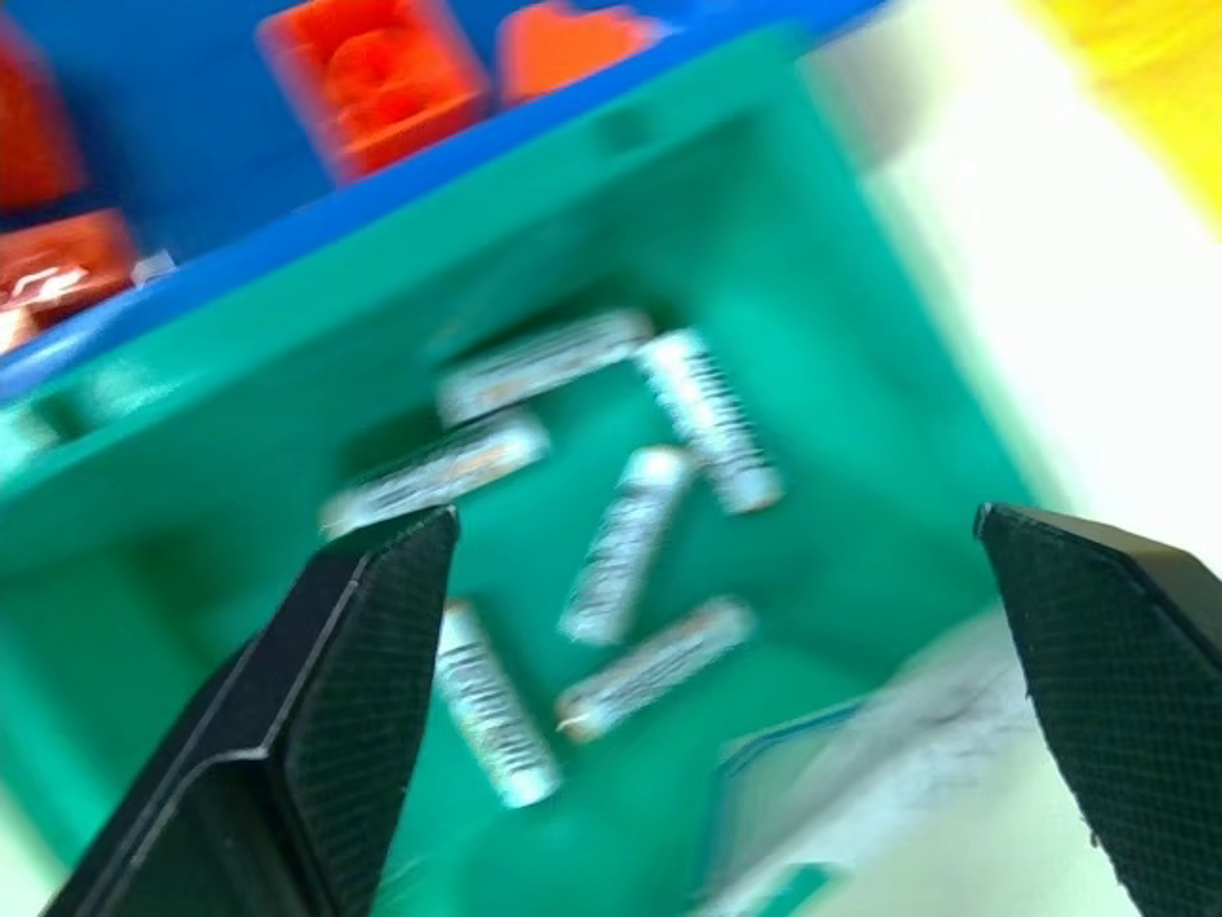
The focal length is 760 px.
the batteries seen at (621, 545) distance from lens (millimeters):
189
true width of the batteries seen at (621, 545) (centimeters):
1.7
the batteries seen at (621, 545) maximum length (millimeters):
54
